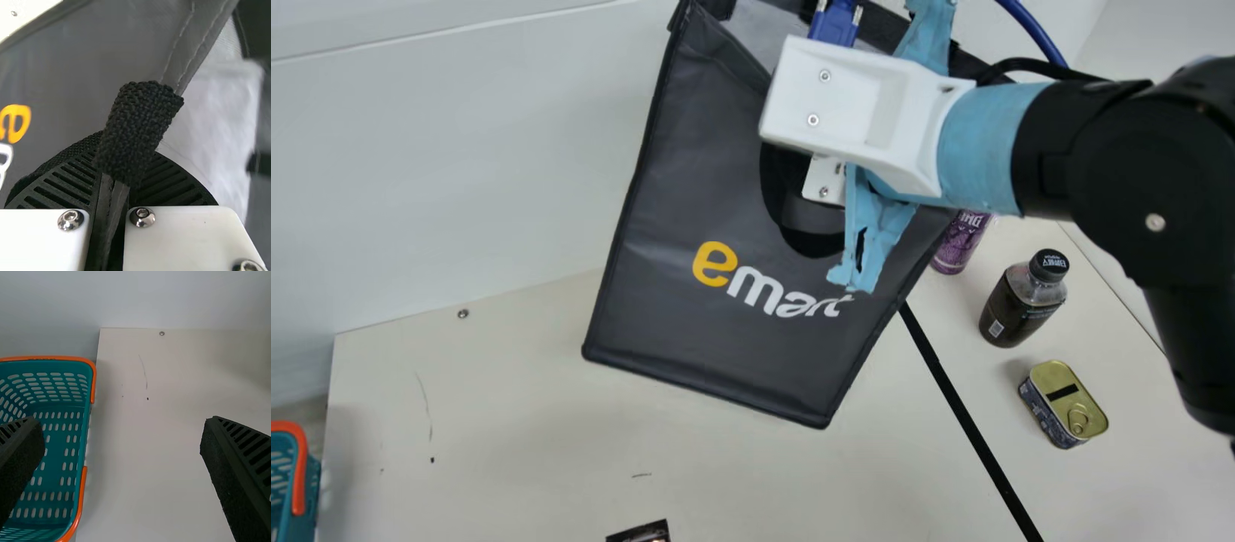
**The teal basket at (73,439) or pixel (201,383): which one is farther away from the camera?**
the teal basket at (73,439)

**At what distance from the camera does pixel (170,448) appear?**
45.3 cm

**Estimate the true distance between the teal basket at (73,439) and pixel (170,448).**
28.3 cm

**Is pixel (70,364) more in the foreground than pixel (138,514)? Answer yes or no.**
no

